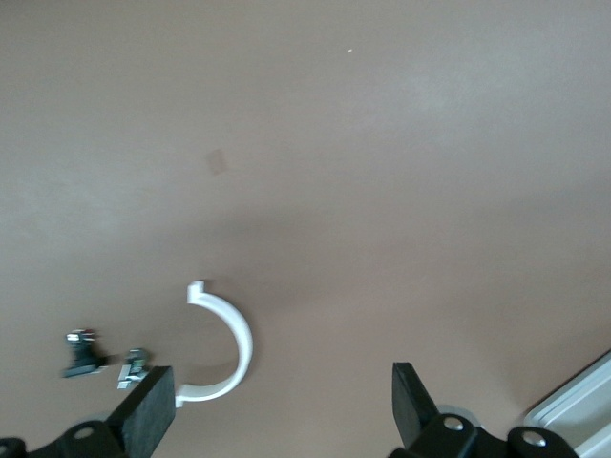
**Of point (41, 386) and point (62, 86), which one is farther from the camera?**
point (41, 386)

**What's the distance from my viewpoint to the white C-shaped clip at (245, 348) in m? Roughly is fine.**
about 0.52 metres

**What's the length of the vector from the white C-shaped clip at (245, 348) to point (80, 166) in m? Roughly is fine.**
about 0.33 metres

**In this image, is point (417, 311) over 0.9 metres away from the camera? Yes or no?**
no

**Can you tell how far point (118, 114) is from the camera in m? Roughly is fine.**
about 0.48 metres

